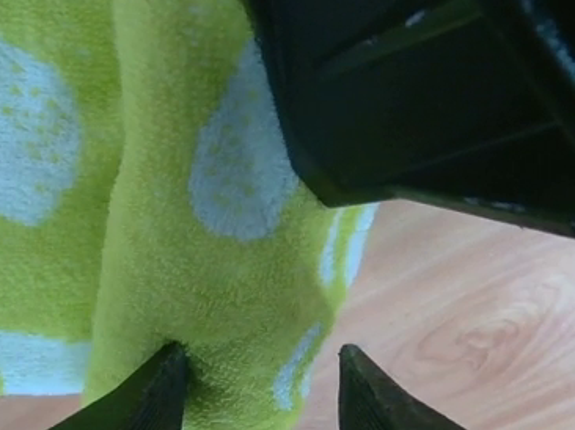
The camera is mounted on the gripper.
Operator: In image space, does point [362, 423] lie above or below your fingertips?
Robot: below
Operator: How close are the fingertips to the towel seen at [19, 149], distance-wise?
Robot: roughly 2.8 inches
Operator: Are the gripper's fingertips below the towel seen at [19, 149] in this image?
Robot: yes
